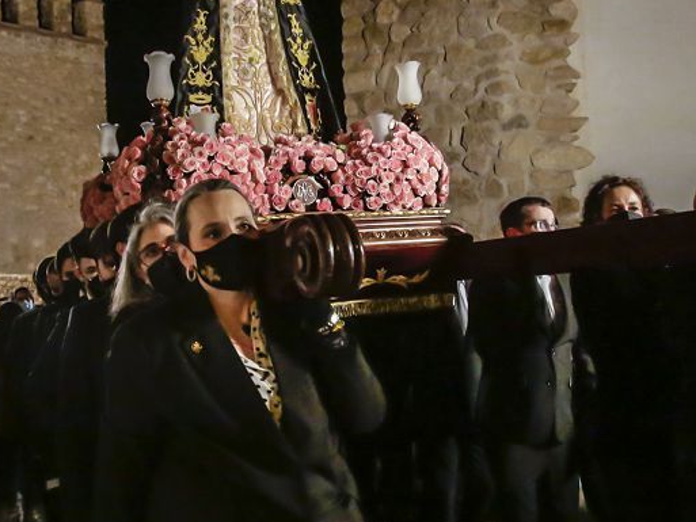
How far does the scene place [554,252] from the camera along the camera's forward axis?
2.48 metres

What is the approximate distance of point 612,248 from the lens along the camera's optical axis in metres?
2.24

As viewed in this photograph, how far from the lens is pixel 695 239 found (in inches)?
81.2

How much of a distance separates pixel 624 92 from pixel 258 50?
2.73m

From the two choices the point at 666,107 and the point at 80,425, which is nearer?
the point at 80,425

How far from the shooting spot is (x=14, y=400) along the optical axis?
536 cm

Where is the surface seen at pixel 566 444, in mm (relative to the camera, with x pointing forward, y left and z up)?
(3969, -891, -748)

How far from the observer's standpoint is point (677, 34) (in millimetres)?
6596

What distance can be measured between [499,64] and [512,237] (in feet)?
13.9

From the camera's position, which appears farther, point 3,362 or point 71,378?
point 3,362

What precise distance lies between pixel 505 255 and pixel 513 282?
1.14 m

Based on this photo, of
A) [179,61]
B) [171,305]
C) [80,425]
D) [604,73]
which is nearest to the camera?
[171,305]

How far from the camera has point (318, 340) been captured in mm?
2160

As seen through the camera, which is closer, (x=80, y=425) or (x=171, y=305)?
(x=171, y=305)

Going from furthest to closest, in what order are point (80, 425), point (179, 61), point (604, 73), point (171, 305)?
point (604, 73) → point (179, 61) → point (80, 425) → point (171, 305)

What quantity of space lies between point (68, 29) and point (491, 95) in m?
24.9

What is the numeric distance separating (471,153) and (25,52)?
78.2 feet

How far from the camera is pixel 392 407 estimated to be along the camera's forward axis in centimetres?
461

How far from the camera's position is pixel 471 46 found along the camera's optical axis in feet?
22.3

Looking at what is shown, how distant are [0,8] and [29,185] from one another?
4818mm

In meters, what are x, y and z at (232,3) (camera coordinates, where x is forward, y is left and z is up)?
(4.92, 0.55, 1.24)

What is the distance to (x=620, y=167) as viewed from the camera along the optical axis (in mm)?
6436

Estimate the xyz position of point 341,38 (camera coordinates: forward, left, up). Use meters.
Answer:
(8.18, 0.04, 1.81)
